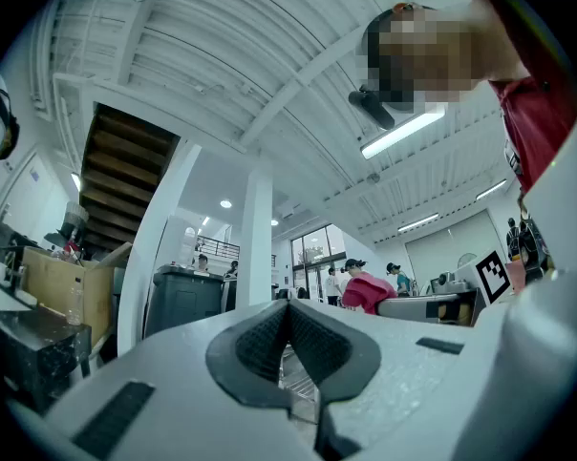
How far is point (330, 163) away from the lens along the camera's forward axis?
2060 millimetres

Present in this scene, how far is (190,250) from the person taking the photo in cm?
186.5

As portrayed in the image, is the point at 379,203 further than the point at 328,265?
No

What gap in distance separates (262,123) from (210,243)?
18.284 ft

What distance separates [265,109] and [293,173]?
3.534 feet

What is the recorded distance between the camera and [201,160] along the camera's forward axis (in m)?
2.800

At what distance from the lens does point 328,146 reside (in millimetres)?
1791

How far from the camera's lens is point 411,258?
14.203 feet

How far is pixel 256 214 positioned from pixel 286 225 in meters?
4.307

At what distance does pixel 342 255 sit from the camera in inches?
234.50

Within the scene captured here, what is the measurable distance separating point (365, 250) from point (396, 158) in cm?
425.2

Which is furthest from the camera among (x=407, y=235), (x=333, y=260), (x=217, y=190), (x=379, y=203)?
(x=333, y=260)

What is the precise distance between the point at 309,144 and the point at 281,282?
5486 millimetres

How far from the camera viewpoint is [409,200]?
285.1 centimetres

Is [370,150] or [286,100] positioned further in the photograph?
[370,150]

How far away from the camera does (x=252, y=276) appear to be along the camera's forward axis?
3.630 ft

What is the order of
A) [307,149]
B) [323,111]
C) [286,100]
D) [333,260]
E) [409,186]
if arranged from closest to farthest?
[286,100], [323,111], [307,149], [409,186], [333,260]

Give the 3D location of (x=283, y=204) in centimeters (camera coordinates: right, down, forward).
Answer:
(-15.3, -76.0, 420.0)

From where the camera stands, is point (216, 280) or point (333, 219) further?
point (333, 219)

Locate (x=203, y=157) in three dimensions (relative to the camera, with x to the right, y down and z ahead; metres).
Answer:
(-1.889, -1.644, 2.717)

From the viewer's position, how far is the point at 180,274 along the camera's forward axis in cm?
91.5

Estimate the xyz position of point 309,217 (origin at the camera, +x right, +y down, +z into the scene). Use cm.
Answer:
(82.2, -51.2, 548.0)

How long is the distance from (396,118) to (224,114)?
1.999 m
